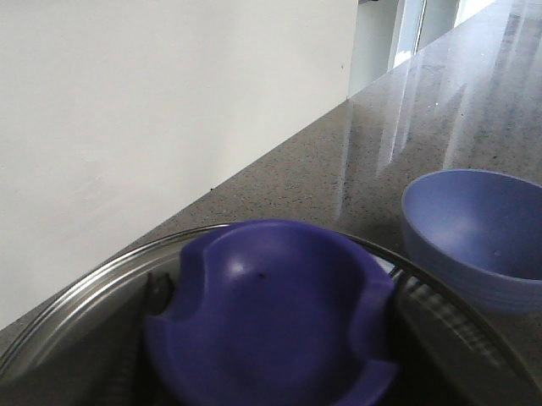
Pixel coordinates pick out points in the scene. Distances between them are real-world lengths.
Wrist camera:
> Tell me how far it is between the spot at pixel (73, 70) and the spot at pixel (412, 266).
256 millimetres
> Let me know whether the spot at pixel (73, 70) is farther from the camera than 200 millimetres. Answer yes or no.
Yes
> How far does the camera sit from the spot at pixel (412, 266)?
188 millimetres
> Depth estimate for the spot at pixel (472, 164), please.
545 millimetres
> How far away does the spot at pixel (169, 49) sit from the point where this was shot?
359 millimetres
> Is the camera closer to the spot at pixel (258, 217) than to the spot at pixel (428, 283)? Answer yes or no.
No
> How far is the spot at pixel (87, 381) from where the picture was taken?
82 millimetres
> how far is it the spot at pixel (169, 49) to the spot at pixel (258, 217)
188 millimetres
